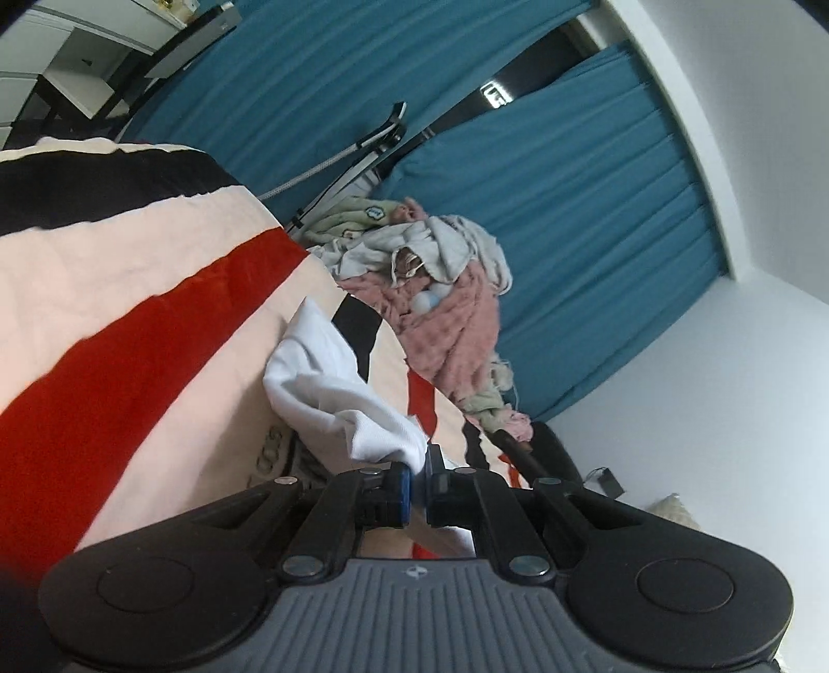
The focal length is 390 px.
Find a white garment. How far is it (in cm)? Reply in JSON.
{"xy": [450, 242], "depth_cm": 138.8}
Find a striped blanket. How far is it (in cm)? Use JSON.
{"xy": [151, 286], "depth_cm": 30.3}
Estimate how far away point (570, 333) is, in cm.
207.9
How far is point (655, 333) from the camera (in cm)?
213.6
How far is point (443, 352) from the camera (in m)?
1.341
